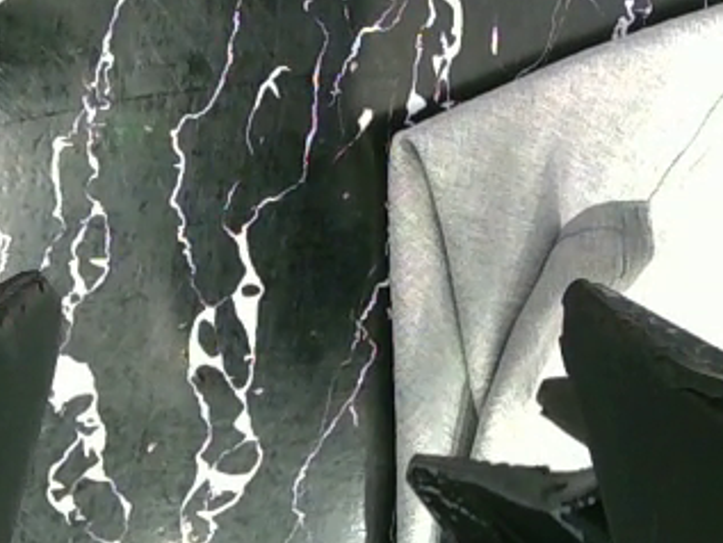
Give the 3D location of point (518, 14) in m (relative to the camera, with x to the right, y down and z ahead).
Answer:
(0.056, -0.091, 0.310)

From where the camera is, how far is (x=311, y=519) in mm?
338

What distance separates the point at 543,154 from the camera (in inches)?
12.97

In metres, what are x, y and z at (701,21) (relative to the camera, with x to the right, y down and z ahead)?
(0.138, -0.101, 0.356)

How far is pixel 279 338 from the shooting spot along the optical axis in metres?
0.296

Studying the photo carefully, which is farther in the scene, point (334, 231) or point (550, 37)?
point (550, 37)

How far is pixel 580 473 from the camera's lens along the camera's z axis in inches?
10.20

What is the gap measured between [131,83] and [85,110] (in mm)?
14

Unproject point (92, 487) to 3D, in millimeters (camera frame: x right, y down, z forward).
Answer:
(-81, 64, 272)

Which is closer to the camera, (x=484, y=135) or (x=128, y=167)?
(x=128, y=167)

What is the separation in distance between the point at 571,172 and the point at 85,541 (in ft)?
0.719

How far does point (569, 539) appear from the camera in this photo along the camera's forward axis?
0.250 meters

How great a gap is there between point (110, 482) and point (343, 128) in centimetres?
13.0

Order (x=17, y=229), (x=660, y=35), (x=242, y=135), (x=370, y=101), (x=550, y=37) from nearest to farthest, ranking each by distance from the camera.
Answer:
1. (x=17, y=229)
2. (x=242, y=135)
3. (x=370, y=101)
4. (x=550, y=37)
5. (x=660, y=35)

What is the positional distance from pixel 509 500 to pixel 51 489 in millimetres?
133

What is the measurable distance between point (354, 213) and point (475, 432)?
119 millimetres

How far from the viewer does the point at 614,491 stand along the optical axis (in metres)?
0.129

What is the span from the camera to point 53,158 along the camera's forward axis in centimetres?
22.6

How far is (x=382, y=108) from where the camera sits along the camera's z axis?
0.942 ft

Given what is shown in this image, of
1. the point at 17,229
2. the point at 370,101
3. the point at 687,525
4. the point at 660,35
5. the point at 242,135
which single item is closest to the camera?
the point at 687,525

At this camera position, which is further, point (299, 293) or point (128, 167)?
point (299, 293)

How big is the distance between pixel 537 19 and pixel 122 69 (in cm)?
15.9

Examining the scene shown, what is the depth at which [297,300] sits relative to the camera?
29.5 centimetres
